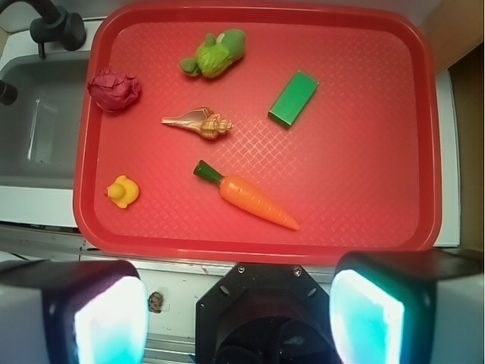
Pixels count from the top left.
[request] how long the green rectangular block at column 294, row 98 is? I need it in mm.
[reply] 65
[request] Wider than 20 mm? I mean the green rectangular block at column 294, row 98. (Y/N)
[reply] Y.
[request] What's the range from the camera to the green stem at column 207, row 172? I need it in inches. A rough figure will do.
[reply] 10
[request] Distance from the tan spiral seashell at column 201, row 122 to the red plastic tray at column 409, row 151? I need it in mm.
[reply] 242
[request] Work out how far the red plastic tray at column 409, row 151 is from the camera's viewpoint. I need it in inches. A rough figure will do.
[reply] 11
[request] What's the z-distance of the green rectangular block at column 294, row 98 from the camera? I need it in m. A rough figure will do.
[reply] 0.28
